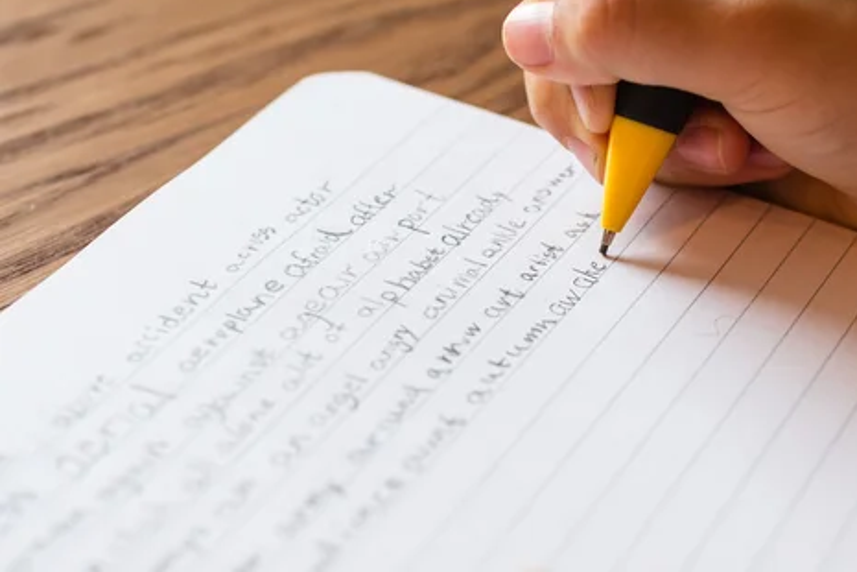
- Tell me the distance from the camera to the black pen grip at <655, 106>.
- 0.305 m
